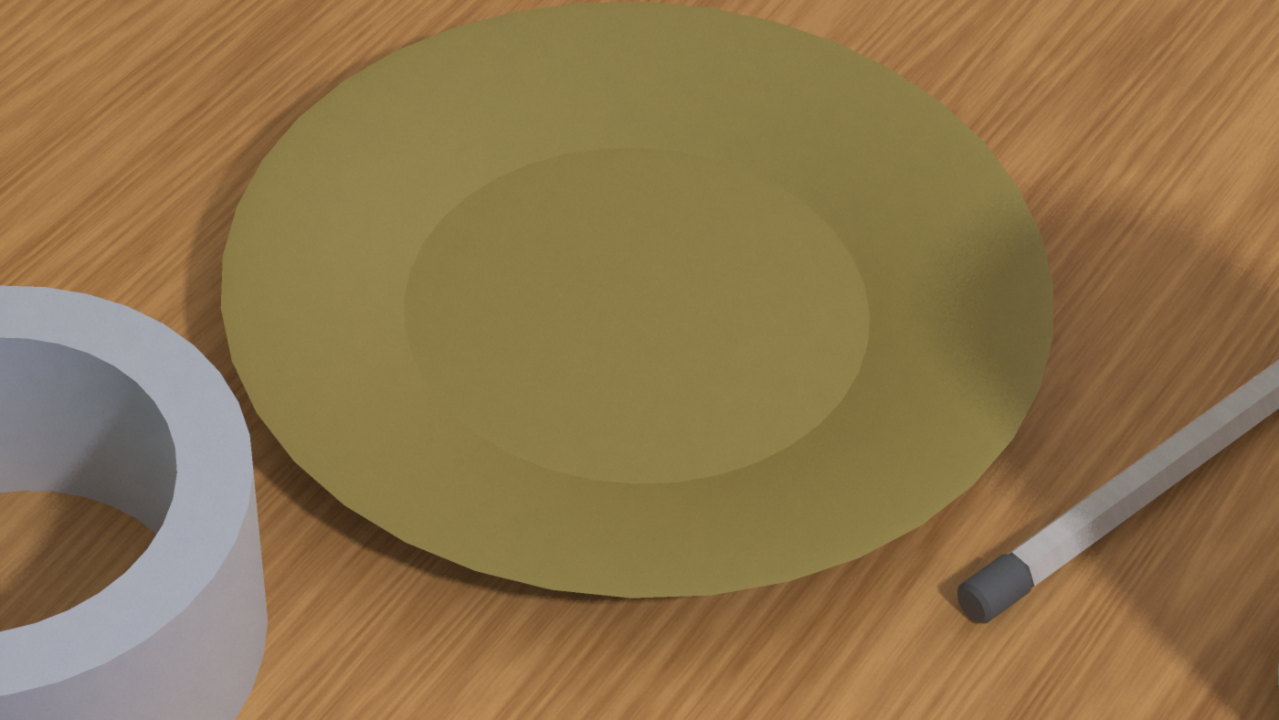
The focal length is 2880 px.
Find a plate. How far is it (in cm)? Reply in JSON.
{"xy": [637, 300], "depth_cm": 66.0}
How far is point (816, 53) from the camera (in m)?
0.704
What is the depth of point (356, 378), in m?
0.632
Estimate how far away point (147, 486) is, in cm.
60.3
